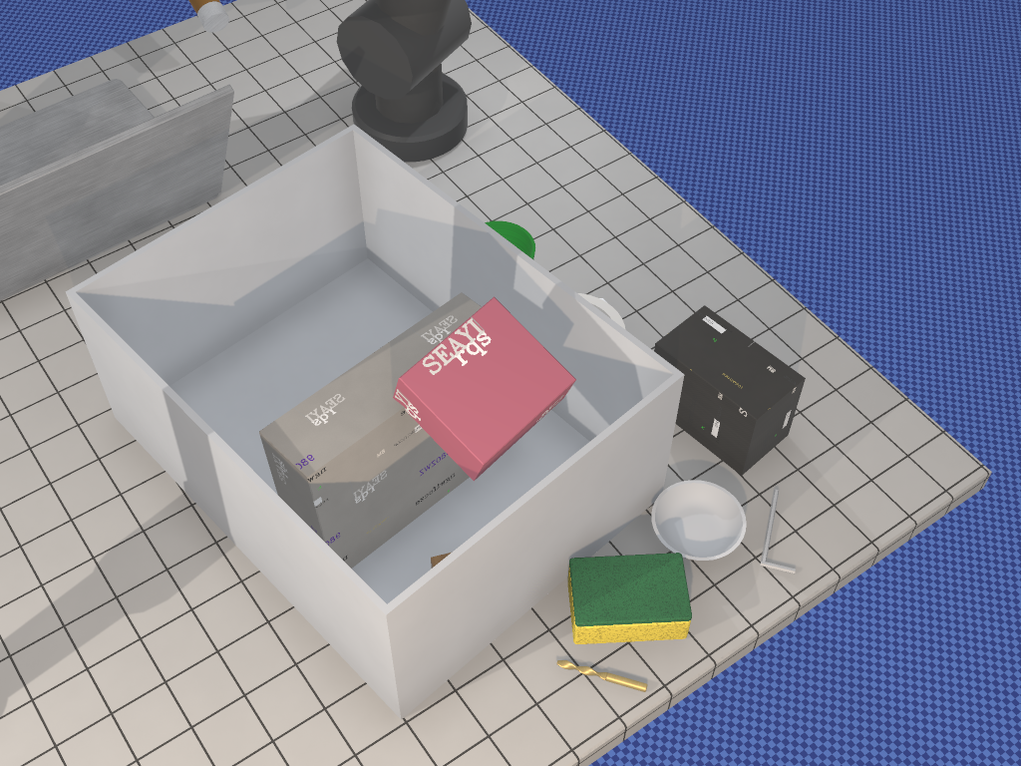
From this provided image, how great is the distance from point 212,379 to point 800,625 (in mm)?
1000

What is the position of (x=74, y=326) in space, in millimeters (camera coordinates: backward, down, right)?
(-1231, -54, -421)

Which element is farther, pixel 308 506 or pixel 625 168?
pixel 625 168

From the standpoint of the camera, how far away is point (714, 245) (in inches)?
51.38

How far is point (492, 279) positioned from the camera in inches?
43.96

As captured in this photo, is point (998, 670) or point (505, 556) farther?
point (998, 670)

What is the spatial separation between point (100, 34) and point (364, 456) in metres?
1.99

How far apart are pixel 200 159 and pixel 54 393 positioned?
262mm

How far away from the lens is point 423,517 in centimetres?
109.7

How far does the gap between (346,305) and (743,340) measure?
1.274 feet

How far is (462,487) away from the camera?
1.12 meters

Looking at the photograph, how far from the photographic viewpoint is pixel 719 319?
1.13m

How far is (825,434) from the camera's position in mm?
1159

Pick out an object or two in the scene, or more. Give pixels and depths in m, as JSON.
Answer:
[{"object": "sponge", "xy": [628, 598], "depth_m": 1.011}, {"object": "bowl", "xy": [698, 520], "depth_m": 1.096}]

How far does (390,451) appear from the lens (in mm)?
1006

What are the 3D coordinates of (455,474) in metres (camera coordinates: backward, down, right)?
(-1.098, 0.078, -0.048)

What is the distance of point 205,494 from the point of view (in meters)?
1.06
